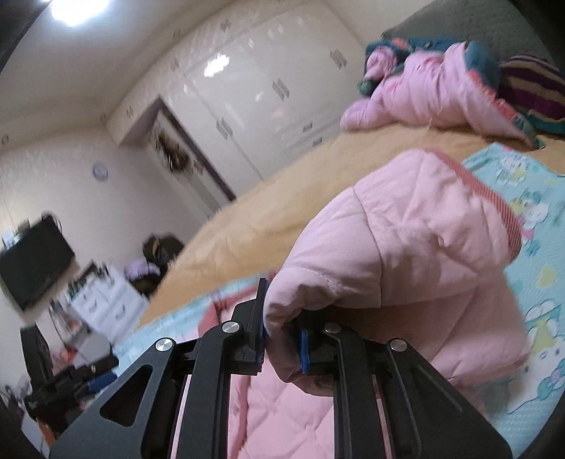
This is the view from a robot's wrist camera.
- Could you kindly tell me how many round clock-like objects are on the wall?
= Just one.
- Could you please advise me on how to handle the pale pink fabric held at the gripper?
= Keep a gentle but secure grip on a fold of the soft fabric and lift it slowly so it doesn't slip or snag.
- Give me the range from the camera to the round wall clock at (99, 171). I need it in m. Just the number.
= 1.93
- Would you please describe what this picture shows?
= A tilted view of a bedroom shows black gripper fingers at a bunched piece of pale pink fabric above a bed, with white cupboards and a dark screen in the background.
